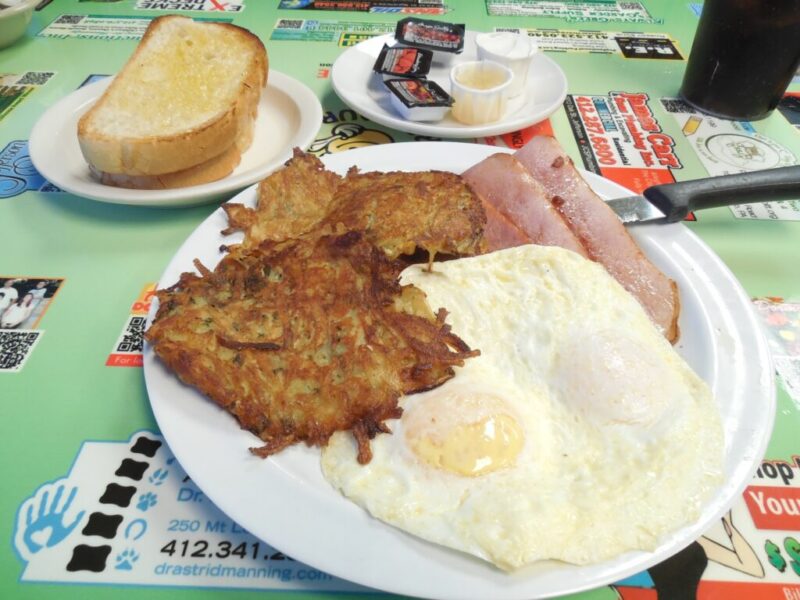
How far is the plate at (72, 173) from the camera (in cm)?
36.6
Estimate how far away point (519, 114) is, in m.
0.414
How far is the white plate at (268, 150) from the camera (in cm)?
36.6
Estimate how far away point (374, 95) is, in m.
0.414
